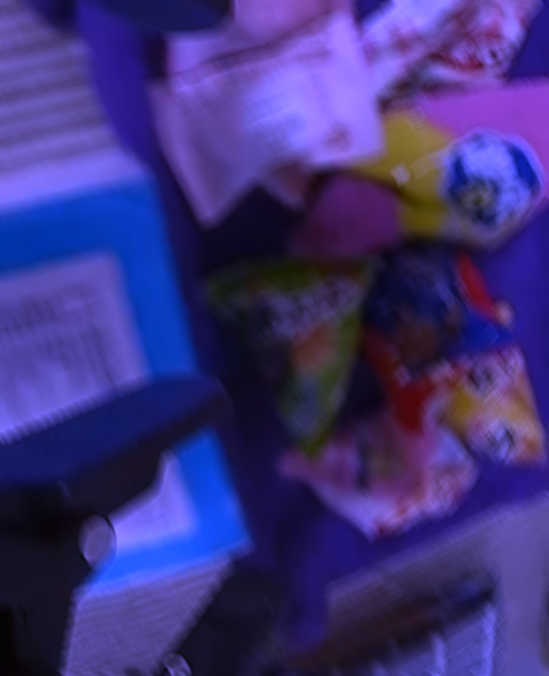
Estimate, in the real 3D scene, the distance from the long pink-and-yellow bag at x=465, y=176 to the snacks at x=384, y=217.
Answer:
roughly 33 mm
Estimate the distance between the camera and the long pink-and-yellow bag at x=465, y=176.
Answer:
roughly 198 mm
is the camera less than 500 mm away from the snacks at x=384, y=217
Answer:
yes
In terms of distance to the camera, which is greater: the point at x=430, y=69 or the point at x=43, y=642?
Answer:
the point at x=430, y=69
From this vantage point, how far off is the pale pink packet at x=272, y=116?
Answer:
roughly 200 mm
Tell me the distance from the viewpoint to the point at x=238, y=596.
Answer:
roughly 149 mm
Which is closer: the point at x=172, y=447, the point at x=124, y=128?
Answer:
the point at x=172, y=447
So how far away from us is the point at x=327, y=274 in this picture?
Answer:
roughly 237 mm
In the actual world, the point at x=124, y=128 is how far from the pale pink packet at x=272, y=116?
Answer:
roughly 51 mm
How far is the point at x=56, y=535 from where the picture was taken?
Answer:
roughly 80 mm
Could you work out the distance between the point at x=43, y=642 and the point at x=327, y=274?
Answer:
roughly 180 mm
